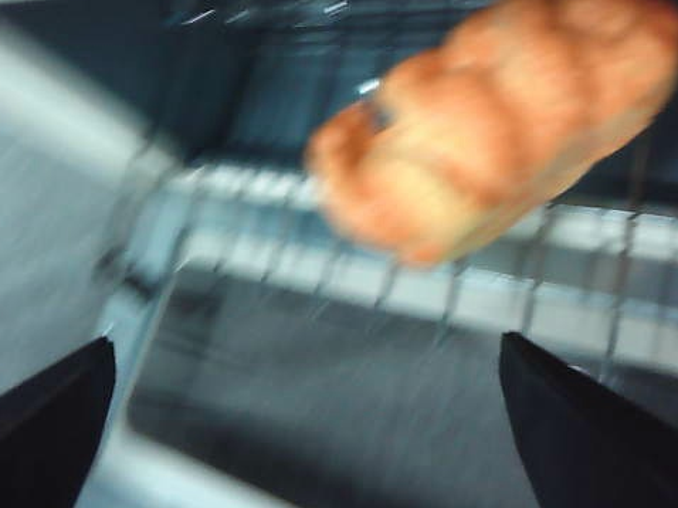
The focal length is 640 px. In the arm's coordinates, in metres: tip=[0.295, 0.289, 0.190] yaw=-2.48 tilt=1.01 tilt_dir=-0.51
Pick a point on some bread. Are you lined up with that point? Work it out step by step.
Bread: pixel (508, 105)
Spot straight below the gripper: (529, 464)
Gap right in the image ≈ 0.039 m, after correcting for the viewing angle (in raw pixels, the point is left of the landing spot)
Gap up in the image ≈ 0.068 m
Image right, in the arm's axes = (cos(yaw), sin(yaw)) = (cos(-2.48), sin(-2.48)) = (-0.789, -0.614)
Image up, in the arm's axes = (-sin(yaw), cos(yaw)) = (0.614, -0.789)
Move = gap right * image right + gap up * image up = 0.039 * (-0.789, -0.614) + 0.068 * (0.614, -0.789) = (0.011, -0.078) m
New position = tip + move = (0.295, 0.289) + (0.011, -0.078) = (0.306, 0.211) m
Distance to move = sqrt(0.011^2 + (-0.078)^2) = 0.079 m
Lined up (within 0.02 m)? 0.079 >= 0.02, so no
